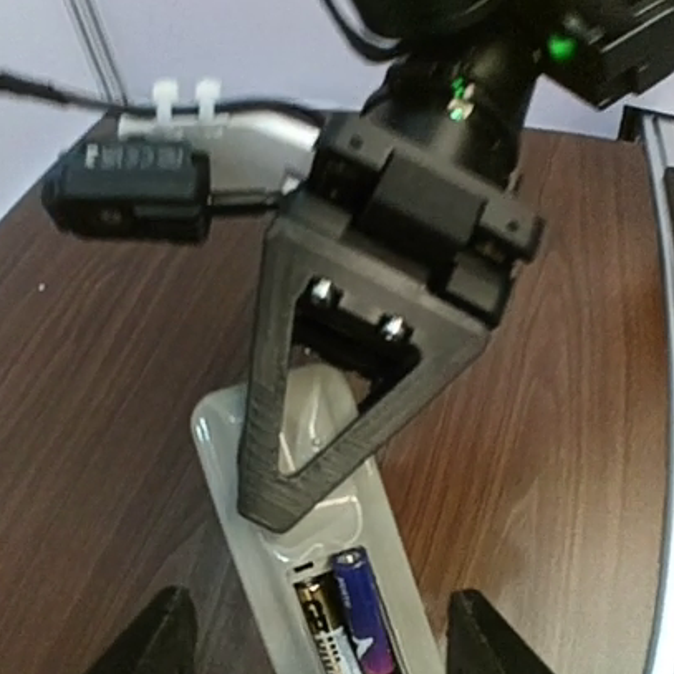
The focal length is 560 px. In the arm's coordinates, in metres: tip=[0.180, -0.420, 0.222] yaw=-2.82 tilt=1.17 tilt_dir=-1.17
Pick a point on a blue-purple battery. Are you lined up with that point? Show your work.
Blue-purple battery: at (356, 583)
Going straight down, the gripper lands at: (361, 664)
Error right in the picture: about 0.001 m
Error up in the picture: about 0.022 m
Picture right, in the arm's axes = (cos(yaw), sin(yaw)) = (cos(-2.82), sin(-2.82)) = (-0.949, -0.316)
Picture up, in the arm's axes = (-sin(yaw), cos(yaw)) = (0.316, -0.949)
Move = error right * picture right + error up * picture up = 0.001 * (-0.949, -0.316) + 0.022 * (0.316, -0.949) = (0.006, -0.021) m
New position = tip + move = (0.180, -0.420) + (0.006, -0.021) = (0.186, -0.441) m
Distance to move = sqrt(0.006^2 + (-0.021)^2) = 0.022 m
Lined up (within 0.02 m)? 0.022 >= 0.02, so no
